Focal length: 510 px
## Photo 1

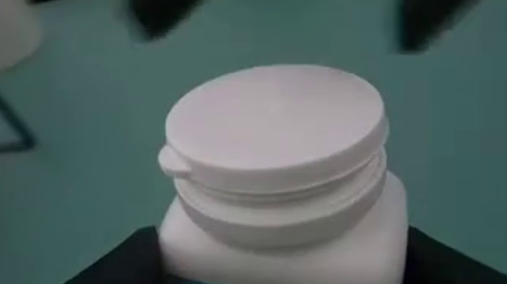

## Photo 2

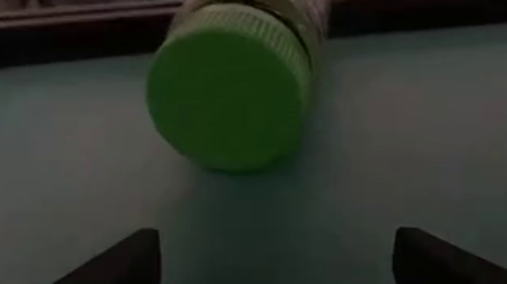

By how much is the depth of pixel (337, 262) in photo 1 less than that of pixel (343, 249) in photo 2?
34 mm

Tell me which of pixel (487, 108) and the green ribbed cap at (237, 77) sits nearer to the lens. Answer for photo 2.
the green ribbed cap at (237, 77)

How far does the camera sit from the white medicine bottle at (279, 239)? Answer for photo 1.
83 mm

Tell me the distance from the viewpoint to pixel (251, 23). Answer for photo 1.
493 mm

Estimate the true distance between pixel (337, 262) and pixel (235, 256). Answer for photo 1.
18 mm

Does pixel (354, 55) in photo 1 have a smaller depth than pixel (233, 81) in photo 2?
no

